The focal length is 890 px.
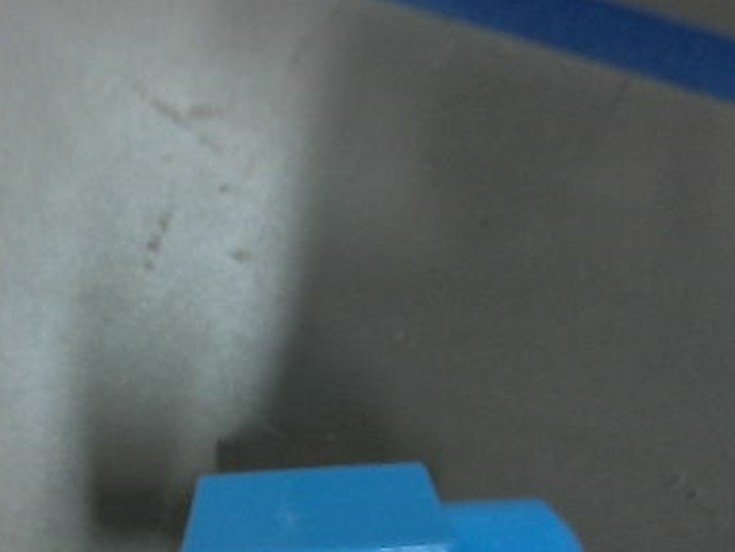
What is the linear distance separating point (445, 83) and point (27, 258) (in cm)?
7.7

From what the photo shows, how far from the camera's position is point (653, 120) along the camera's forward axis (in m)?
0.155

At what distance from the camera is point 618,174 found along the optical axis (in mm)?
156

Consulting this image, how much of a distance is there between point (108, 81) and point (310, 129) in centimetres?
3.4

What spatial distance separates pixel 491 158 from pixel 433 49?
2.1 cm

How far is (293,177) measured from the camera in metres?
0.152

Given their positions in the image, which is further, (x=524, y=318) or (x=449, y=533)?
(x=524, y=318)

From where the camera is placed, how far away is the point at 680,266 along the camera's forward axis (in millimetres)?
160

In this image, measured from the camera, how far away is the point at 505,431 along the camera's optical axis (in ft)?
0.534

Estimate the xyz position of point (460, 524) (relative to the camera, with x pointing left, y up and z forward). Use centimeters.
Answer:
(-1.4, -3.7, 13.4)

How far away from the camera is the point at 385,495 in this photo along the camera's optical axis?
5.24 inches

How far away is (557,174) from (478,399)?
0.042 metres

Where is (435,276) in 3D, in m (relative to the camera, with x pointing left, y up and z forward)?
(-0.012, 0.000, 0.157)

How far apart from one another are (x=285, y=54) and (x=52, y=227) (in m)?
0.049

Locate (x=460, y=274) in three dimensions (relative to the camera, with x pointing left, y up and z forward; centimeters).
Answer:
(-1.6, 0.0, 15.7)

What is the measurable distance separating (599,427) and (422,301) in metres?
0.041

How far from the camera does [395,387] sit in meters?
0.160

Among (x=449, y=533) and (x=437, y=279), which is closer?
(x=449, y=533)

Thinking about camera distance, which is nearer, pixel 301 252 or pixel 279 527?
pixel 279 527

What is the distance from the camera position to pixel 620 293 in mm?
160

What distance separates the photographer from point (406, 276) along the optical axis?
6.15 inches
